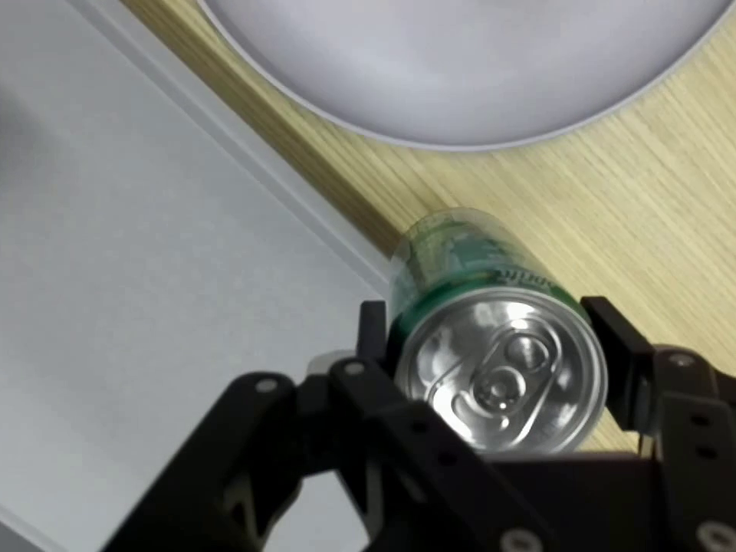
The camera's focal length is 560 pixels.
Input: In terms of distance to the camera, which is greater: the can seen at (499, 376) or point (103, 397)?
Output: My answer is point (103, 397).
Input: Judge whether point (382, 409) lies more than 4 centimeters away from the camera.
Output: yes
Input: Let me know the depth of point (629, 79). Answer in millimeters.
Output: The depth is 245 millimeters.
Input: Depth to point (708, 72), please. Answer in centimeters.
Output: 25.1 centimeters or so.
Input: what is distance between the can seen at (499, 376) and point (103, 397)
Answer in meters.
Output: I'd say 0.249 meters.
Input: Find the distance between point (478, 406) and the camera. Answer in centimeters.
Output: Looks like 14.8 centimeters.
